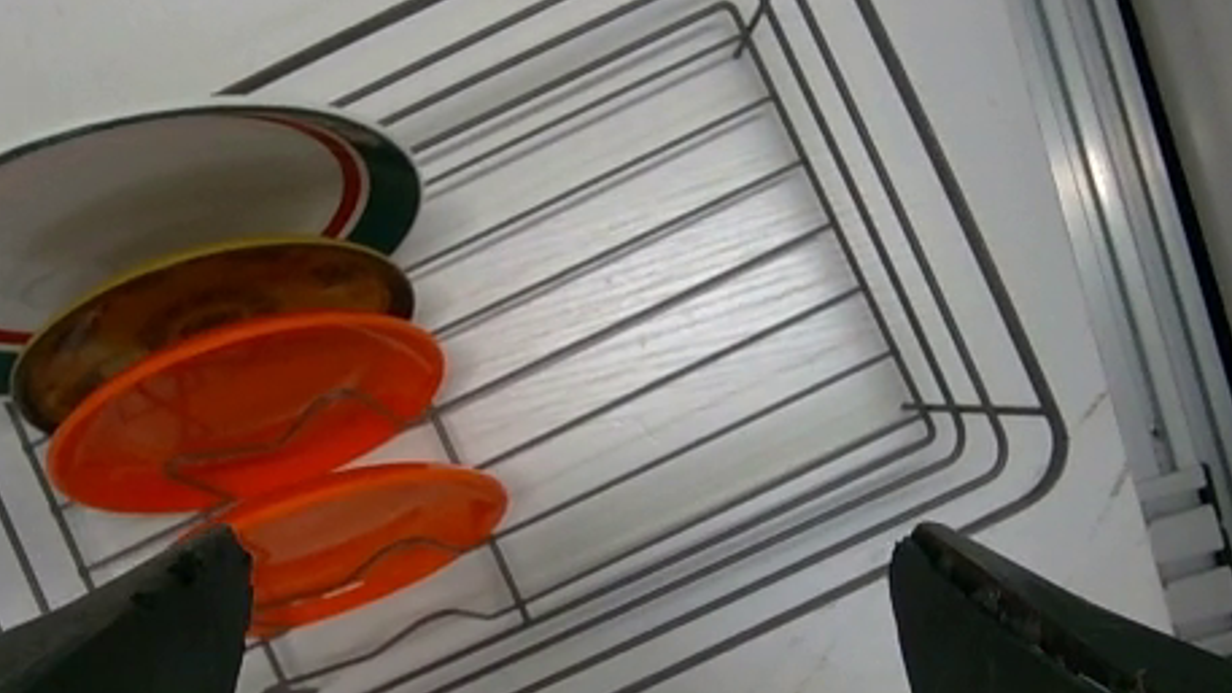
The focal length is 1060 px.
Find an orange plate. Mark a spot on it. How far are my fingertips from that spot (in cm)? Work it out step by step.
Where the fingertips would meet: at (565, 546), depth ≈ 14.9 cm
Orange plate: at (257, 405), depth ≈ 41.2 cm
Forward = object depth - fingertip depth = 41.2 - 14.9 = 26.3 cm
Right of the fingertips ≈ -12.3 cm
Down from the fingertips ≈ -1.3 cm
Total distance = sqrt(forward^2 + right^2 + down^2) = sqrt(26.3^2 + (-12.3)^2 + (-1.3)^2) = 29.1 cm
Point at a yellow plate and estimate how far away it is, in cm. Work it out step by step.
Position in the image: (192, 292)
Edge pixels: (15, 373), (383, 256)
Span in pixels = sqrt((383 - 15)^2 + (373 - 256)^2) = 386 px
Real span ≈ 13.4 cm
Depth = focal length * real span / span in pixels = 1060 * 13.4 / 386 = 36.8 cm
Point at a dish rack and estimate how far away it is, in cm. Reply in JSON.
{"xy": [713, 297], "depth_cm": 47.1}
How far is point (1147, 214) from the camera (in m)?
0.48
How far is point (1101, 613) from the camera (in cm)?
10.7
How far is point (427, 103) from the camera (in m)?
0.47
